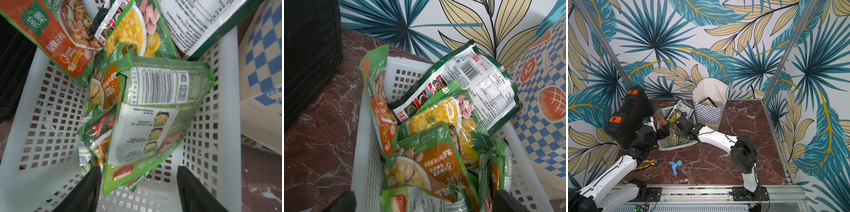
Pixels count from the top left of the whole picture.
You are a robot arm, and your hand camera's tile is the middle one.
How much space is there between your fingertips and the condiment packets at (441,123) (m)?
It measures 0.151 meters.

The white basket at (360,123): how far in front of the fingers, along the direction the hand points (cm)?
About 9.0 centimeters, forward only.

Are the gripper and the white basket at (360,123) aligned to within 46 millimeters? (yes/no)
no

